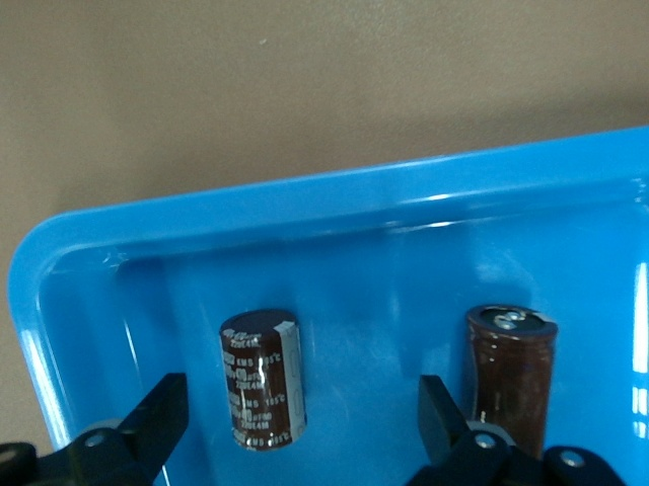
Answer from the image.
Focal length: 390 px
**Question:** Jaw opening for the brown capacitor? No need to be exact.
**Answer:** 28 mm

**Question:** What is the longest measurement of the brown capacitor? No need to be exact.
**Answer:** 53 mm

